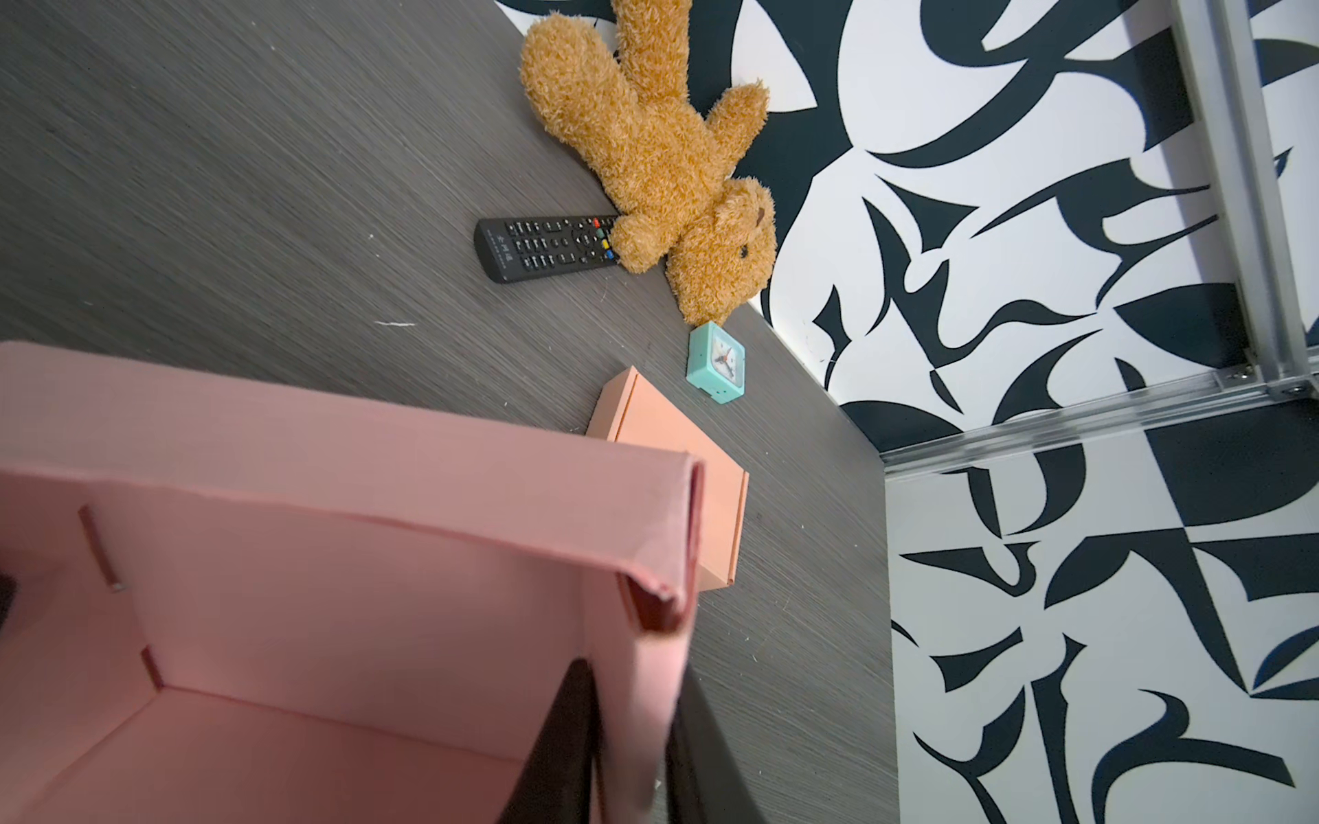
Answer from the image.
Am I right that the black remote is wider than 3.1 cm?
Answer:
yes
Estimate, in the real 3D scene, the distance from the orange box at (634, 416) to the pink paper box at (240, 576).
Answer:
25.1 cm
